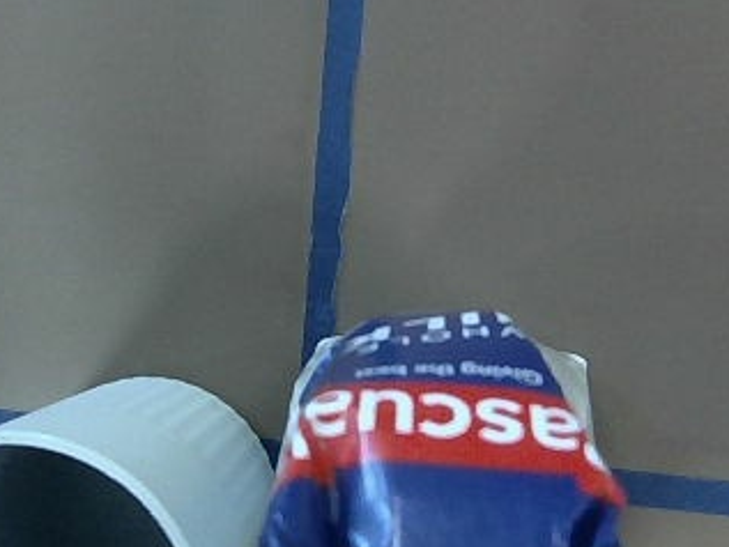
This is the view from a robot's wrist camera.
Looking at this photo, what's the depth of the spot at (320, 168), in cm?
Answer:
30.2 cm
What distance is the spot at (242, 86) from the camera at, in cm?
Answer:
30.3 cm
What's the depth to the spot at (40, 481), in cm?
Answer:
30.1 cm
Distance of the spot at (415, 60) from the lens, in cm?
Answer:
29.8 cm
What is the distance between the camera and the spot at (143, 545), in cm?
Answer:
31.1 cm
